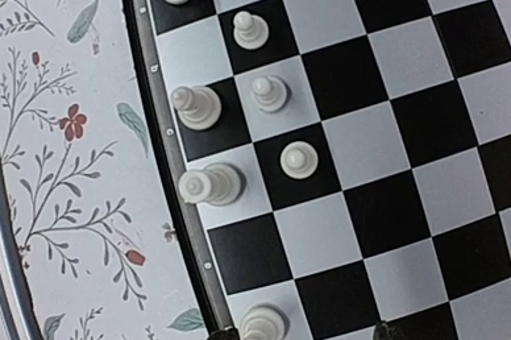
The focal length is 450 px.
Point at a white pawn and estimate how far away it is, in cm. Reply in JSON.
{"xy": [250, 32], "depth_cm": 19.5}
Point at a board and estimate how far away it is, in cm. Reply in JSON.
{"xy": [509, 200], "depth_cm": 18.5}
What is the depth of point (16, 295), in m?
0.21
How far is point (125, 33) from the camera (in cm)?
22.7
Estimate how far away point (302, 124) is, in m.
0.20
